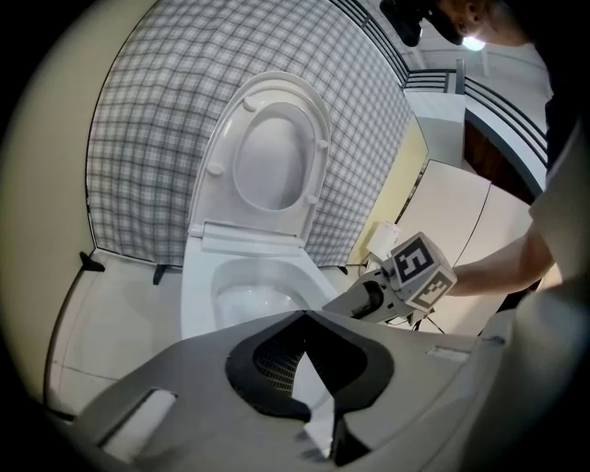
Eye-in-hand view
> Does the point at x=206, y=158 appear deeper in the image than the point at x=265, y=277?
no
> Does the point at x=169, y=253 appear deeper in the image than the point at x=407, y=157?
no
> Does the point at x=359, y=182 appear deeper in the image than the point at x=418, y=170?
no
